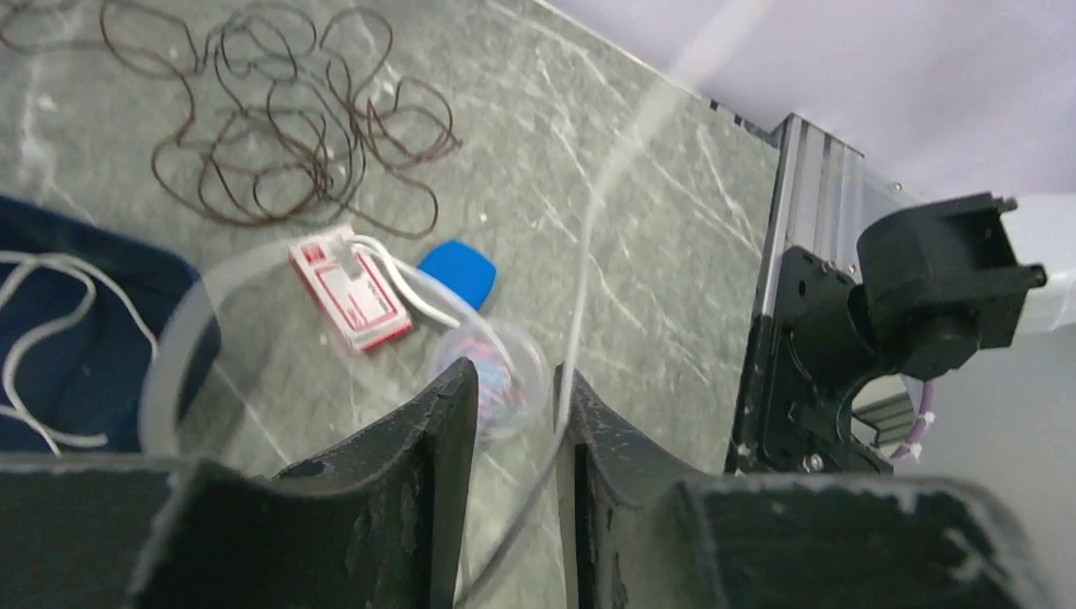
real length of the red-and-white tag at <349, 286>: 7.3 centimeters
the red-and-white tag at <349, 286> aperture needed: 3.8 centimeters
